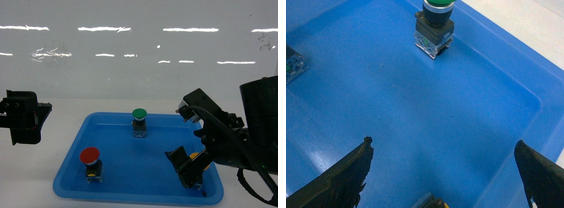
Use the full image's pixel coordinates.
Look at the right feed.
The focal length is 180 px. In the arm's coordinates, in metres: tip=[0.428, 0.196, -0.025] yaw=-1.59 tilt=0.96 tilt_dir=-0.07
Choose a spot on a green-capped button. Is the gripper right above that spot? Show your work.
Green-capped button: at (434, 26)
Spot straight below the gripper: (432, 163)
Offset right in the picture ≈ -0.003 m
Offset up in the picture ≈ 0.123 m
Picture right, in the arm's axes = (cos(yaw), sin(yaw)) = (cos(-1.59), sin(-1.59)) = (-0.019, -1.000)
Picture up, in the arm's axes = (-sin(yaw), cos(yaw)) = (1.000, -0.019)
Move = offset right * picture right + offset up * picture up = -0.003 * (-0.019, -1.000) + 0.123 * (1.000, -0.019) = (0.123, 0.001) m
Goal = tip + move = (0.428, 0.196) + (0.123, 0.001) = (0.551, 0.197) m
Length of the move = sqrt(0.123^2 + 0.001^2) = 0.123 m
Lined up (within 0.02 m)? 0.123 >= 0.02, so no
